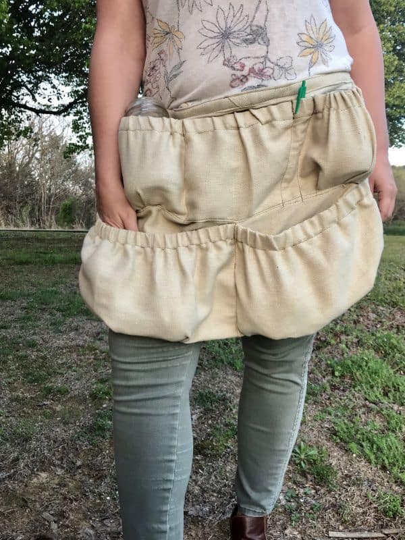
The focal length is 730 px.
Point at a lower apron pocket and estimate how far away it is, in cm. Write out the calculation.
Pixel: (306, 261)
Opposite edges: (237, 323), (375, 200)
Apparent size = √((375 − 237)² + (323 − 200)²) = 185 px
Physical size ≈ 32.7 cm
Depth = focal length × physical size ÷ apparent size = 730 × 32.7 ÷ 185 = 129.0 cm
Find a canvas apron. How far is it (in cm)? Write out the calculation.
Pixel: (241, 217)
Opposite edges: (90, 306), (373, 139)
Apparent size = √((373 − 90)² + (306 − 139)²) = 329 px
Physical size ≈ 57.8 cm
Depth = focal length × physical size ÷ apparent size = 730 × 57.8 ÷ 329 = 128.2 cm
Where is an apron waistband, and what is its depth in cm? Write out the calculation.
Pixel: (264, 96)
Opposite edges: (169, 116), (352, 78)
Apparent size = √((352 − 169)² + (116 − 78)²) = 187 px
Physical size ≈ 32.5 cm
Depth = focal length × physical size ÷ apparent size = 730 × 32.5 ÷ 187 = 126.9 cm
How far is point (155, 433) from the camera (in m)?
1.276
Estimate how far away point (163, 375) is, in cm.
128.2
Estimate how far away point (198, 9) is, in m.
1.292
